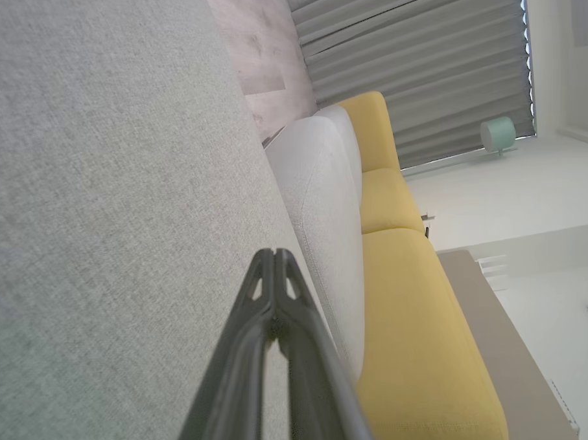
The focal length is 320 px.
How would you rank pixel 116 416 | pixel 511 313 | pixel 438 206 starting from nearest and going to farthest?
pixel 116 416, pixel 511 313, pixel 438 206

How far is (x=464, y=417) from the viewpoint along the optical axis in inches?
29.18

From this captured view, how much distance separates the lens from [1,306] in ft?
0.292

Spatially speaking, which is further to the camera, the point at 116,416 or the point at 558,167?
the point at 558,167

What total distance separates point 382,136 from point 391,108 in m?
0.841

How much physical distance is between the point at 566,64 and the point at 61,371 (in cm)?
402.3

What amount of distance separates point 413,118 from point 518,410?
9.561 feet

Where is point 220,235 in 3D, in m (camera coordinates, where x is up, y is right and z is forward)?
(-0.011, -0.052, 0.223)

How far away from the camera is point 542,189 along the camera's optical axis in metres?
2.214

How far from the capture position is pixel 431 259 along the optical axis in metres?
1.402

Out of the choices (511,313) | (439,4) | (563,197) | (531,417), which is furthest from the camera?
(439,4)

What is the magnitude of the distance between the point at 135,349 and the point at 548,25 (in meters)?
3.955

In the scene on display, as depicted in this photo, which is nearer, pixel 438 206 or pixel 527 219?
pixel 527 219

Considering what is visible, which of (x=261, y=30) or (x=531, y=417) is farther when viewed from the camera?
(x=261, y=30)

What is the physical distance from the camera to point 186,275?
17.6 cm

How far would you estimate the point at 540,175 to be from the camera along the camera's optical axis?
7.959 ft

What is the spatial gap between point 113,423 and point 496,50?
12.649ft

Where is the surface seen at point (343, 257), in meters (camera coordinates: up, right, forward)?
(-0.094, 0.122, 0.801)

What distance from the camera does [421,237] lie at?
5.210 ft

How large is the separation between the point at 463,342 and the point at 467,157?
282.1 cm

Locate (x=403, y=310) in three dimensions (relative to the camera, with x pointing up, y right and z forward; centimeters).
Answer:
(-31.4, 37.5, 110.0)

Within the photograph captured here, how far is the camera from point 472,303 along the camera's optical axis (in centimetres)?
147.3

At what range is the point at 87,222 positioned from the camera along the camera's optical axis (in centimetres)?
12.5
